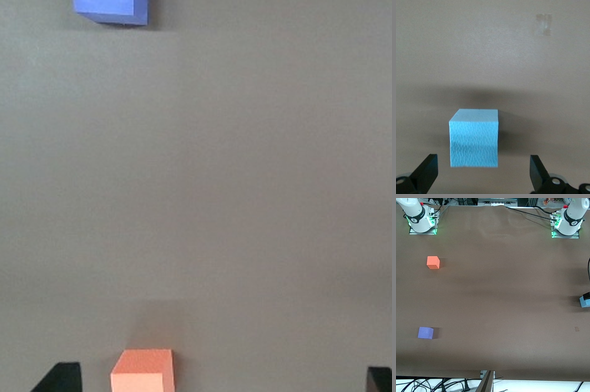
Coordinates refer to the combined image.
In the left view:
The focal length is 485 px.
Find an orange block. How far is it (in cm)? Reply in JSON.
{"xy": [143, 386], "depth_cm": 55.3}
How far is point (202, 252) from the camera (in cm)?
58.1
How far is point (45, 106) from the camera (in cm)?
54.7
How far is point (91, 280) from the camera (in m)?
0.59
